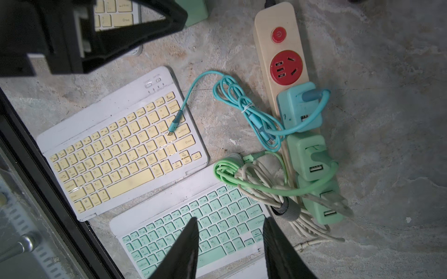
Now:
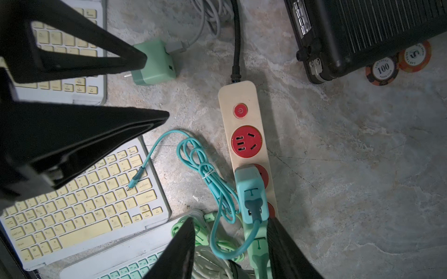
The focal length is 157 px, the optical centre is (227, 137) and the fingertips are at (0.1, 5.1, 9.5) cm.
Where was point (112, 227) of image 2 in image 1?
[155, 175]
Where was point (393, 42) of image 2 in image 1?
out of view
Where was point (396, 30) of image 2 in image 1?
out of view
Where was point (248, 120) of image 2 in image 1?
[288, 45]
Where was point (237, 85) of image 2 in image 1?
[274, 7]
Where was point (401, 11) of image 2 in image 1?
out of view
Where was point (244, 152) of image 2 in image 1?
[284, 79]
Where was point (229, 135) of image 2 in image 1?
[267, 63]
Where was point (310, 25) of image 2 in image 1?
out of view
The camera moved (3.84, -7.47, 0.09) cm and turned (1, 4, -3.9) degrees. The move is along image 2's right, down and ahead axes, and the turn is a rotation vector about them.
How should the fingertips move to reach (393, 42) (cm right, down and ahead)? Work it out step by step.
Match in image 1: out of view, so can't triangulate
Estimated depth ≈ 14.7 cm
Right of the camera ≈ 15.6 cm
Down from the camera ≈ -8.3 cm
From the fingertips = (right, down, depth) - fingertips = (15.6, -8.3, 14.7) - (0.1, 5.1, 9.5) = (15.5, -13.4, 5.2) cm
Is that point where the fingertips would close? no
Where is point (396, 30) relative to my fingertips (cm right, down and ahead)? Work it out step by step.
Match in image 1: out of view, so can't triangulate
Estimated depth ≈ 14.5 cm
Right of the camera ≈ 15.7 cm
Down from the camera ≈ -9.3 cm
From the fingertips = (right, down, depth) - fingertips = (15.7, -9.3, 14.5) - (0.1, 5.1, 9.5) = (15.6, -14.4, 5.0) cm
Is that point where the fingertips would close? no
